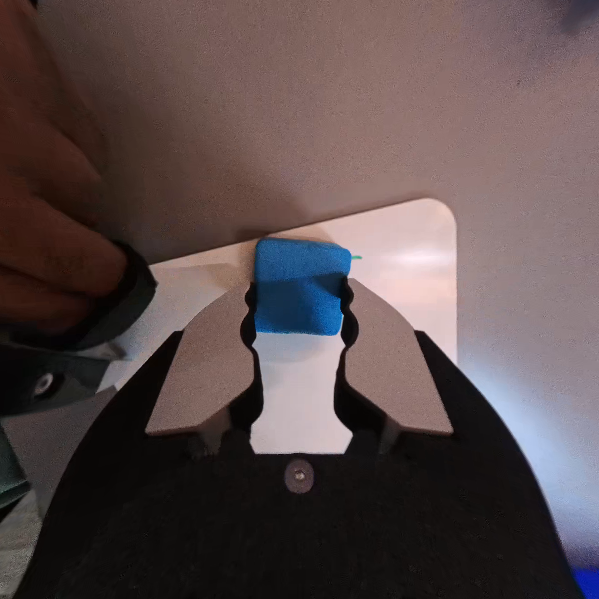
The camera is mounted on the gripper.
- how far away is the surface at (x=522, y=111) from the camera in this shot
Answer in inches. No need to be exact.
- 5 inches
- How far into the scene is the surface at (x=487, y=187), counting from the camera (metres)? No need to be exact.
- 0.14 metres
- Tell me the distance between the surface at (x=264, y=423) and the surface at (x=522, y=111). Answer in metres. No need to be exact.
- 0.24 metres
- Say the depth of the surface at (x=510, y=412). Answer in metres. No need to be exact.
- 0.20 metres
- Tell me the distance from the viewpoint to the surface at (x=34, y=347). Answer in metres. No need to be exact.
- 0.08 metres
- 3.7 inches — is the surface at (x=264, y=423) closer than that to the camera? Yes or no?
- no
